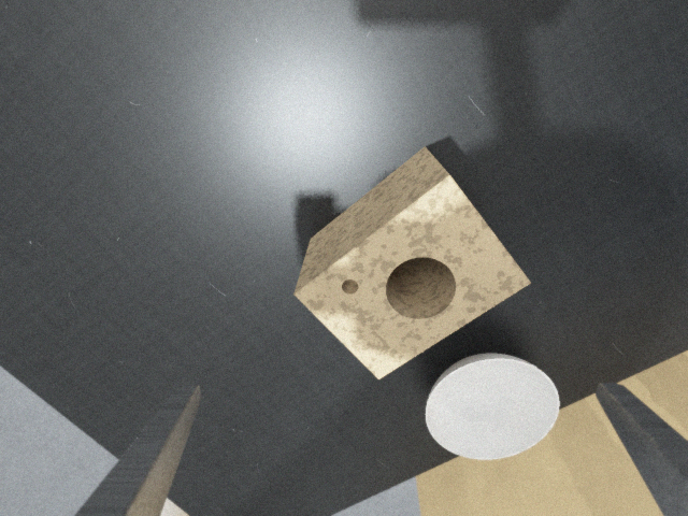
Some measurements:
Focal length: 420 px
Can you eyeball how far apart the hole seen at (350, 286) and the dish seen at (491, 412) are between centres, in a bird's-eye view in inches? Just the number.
5.1

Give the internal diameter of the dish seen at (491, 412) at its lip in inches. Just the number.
2.9

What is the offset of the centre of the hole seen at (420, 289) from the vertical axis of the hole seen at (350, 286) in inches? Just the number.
1.1

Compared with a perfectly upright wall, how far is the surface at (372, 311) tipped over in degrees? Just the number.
90

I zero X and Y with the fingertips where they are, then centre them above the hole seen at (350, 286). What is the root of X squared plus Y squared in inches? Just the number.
0.5

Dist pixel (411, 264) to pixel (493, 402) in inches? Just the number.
4.5

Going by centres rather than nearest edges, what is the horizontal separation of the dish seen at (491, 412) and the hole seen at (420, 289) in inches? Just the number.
4.5

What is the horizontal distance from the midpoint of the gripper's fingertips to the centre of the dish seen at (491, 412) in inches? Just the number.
4.9

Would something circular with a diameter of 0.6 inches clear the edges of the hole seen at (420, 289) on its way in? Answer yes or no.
Yes

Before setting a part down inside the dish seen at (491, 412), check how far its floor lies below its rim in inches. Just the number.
0.7

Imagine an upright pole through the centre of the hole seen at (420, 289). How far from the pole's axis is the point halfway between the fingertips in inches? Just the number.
0.6

